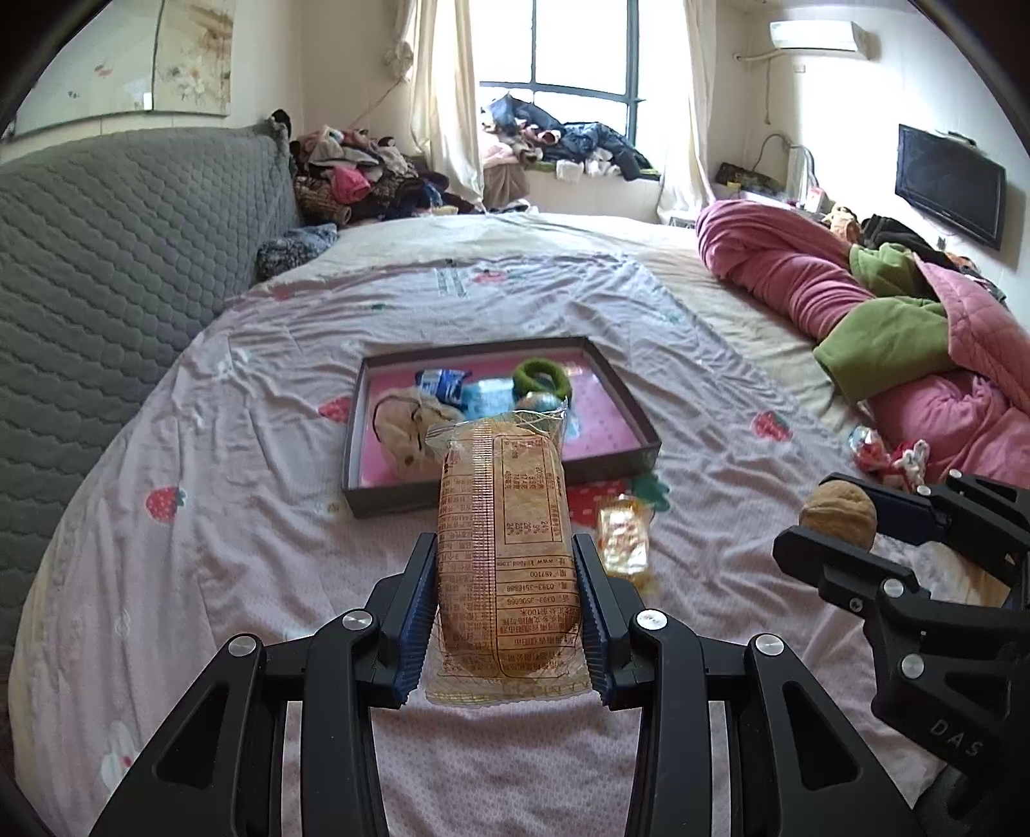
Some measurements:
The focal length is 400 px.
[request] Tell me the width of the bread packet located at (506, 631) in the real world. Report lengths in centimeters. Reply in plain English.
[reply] From the image, the width of the bread packet located at (506, 631) is estimated at 3.6 cm.
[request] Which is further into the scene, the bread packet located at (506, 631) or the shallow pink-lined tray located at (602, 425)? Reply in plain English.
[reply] Of the bread packet located at (506, 631) and the shallow pink-lined tray located at (602, 425), the more remote from the camera is the shallow pink-lined tray.
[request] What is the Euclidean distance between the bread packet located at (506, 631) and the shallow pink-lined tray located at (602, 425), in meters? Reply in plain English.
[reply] Taking depth into account, the bread packet located at (506, 631) and the shallow pink-lined tray located at (602, 425) are 0.364 m apart.
